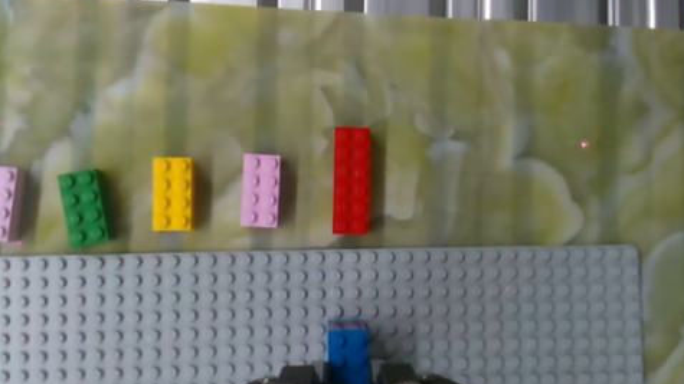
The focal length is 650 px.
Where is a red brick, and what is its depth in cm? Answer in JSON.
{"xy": [352, 177], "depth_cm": 28.2}
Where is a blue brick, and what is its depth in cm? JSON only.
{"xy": [349, 348], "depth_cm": 25.7}
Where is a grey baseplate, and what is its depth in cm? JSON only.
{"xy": [111, 344], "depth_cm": 28.0}
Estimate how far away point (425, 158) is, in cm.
29.5
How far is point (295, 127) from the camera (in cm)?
29.2
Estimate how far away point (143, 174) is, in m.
0.287
